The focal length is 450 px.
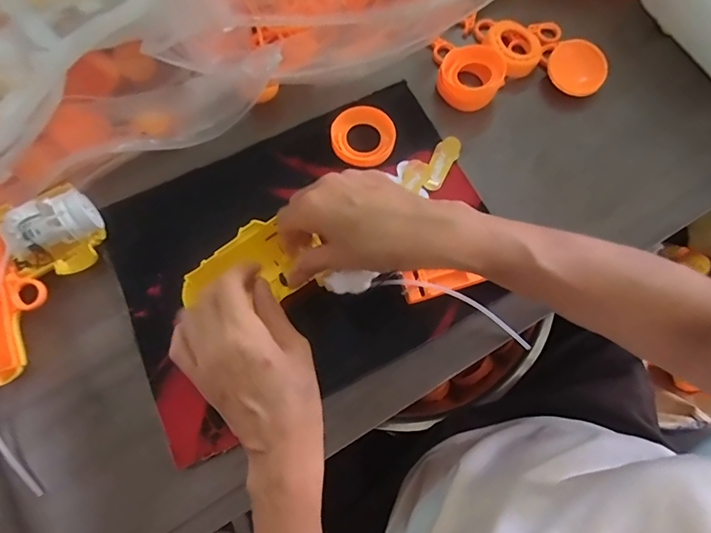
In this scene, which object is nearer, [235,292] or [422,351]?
[235,292]

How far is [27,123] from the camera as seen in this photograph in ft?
1.173

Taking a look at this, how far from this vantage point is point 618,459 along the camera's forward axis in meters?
0.341

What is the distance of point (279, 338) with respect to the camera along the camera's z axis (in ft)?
0.966

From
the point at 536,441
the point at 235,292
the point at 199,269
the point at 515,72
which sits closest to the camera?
the point at 235,292

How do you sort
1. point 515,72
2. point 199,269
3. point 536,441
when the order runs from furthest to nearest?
point 515,72 > point 536,441 > point 199,269

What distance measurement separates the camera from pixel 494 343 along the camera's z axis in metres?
0.371

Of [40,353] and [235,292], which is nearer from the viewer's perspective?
[235,292]

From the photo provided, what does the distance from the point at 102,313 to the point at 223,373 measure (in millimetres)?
155

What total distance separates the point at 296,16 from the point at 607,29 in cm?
34.8

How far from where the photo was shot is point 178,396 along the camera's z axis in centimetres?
35.3

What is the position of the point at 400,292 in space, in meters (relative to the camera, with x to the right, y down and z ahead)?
(0.036, 0.021, 0.367)

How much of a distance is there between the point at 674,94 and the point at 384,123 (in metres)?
0.304

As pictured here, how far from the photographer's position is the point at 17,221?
352 millimetres

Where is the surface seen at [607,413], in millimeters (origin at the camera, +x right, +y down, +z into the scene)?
(250, 146, 448)

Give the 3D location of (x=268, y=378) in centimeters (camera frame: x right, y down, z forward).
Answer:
(-5.3, 6.8, 27.2)

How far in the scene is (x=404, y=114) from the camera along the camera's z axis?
0.430m

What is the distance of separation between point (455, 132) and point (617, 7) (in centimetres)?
22.9

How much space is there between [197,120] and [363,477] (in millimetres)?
374

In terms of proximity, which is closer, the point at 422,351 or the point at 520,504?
the point at 520,504

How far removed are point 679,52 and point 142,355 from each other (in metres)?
0.587

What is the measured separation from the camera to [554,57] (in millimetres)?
432

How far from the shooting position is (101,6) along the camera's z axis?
1.212 feet
